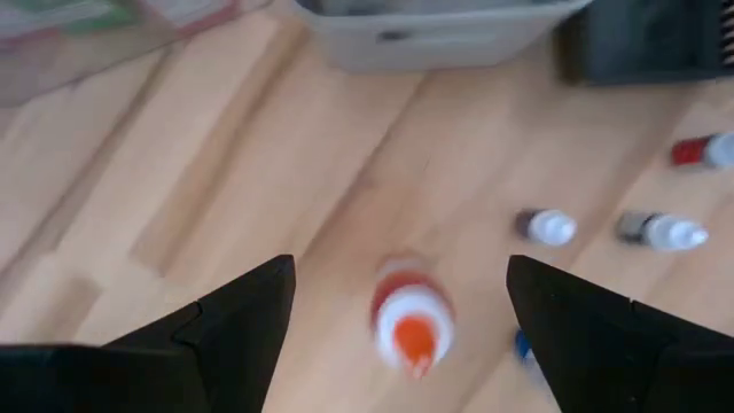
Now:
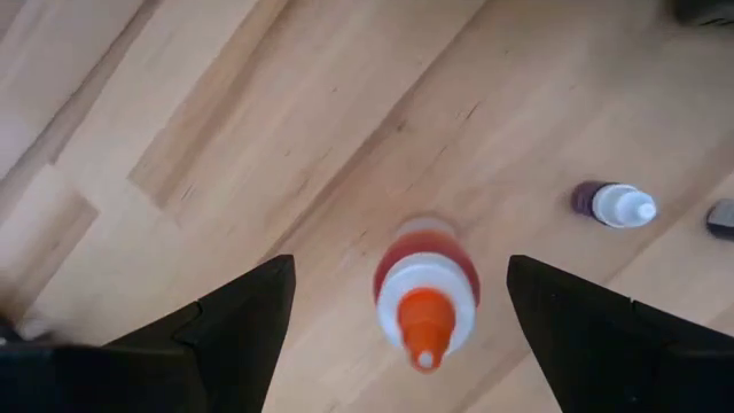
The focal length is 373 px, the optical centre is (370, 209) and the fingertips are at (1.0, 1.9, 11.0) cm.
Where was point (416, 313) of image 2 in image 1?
[409, 335]
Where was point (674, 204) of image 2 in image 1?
[590, 222]
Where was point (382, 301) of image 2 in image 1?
[379, 330]
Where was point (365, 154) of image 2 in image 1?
[343, 210]
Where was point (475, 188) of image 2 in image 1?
[438, 226]
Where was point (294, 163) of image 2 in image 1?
[280, 225]
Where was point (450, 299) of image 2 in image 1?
[433, 321]
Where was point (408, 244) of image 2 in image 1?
[396, 278]
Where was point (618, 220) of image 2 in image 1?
[551, 239]
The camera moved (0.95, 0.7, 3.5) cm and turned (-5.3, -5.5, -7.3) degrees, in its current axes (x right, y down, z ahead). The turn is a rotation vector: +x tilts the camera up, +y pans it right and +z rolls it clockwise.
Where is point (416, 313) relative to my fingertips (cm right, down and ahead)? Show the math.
In image 1: (409, 335)
Lens distortion: small
Without the rotation = (409, 335) rotated by (5.3, 5.5, 7.3) degrees = (430, 305)
Shift in x = 430 − 416 = 14 px
Pixels from centre = 430 − 370 = 60 px
Depth = (focal length × move right − pixels from centre × move ahead) / shift = (373 × 0.95 − 60 × 3.5) / 14 = (354.35 − 210) / 14 = 144.35 / 14 = 10.3 cm
Right of the camera = (x − centre x) × depth / focal length = (416 − 370) × 10.3 / 373 = 1.3 cm
Down from the camera = (y − centre y) × depth / focal length = (313 − 209) × 10.3 / 373 = 2.9 cm
From the fingertips = (right, down, depth) − fingertips = (1.3, 2.9, 10.3) − (1.0, 1.9, 11.0) = (0.3, 1.0, -0.7) cm
Is that point where the fingertips would close? yes
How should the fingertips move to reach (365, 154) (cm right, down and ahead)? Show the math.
In image 1: (343, 210)
Lens distortion: small
Without the rotation = (343, 210) rotated by (5.3, 5.5, 7.3) degrees = (381, 174)
Shift in y = 174 − 154 = 20 px
Pixels from centre = 174 − 209 = -35 px
Depth = (focal length × move down − pixels from centre × move ahead) / shift = (373 × 0.7 − (-35) × 3.5) / 20 = (261.1 − (-122.5)) / 20 = 383.6 / 20 = 19.2 cm
Right of the camera = (x − centre x) × depth / focal length = (365 − 370) × 19.2 / 373 = -0.3 cm
Down from the camera = (y − centre y) × depth / focal length = (154 − 209) × 19.2 / 373 = -2.8 cm
From the fingertips = (right, down, depth) − fingertips = (-0.3, -2.8, 19.2) − (1.0, 1.9, 11.0) = (-1.3, -4.7, 8.2) cm
Is that point where the fingertips would close? no
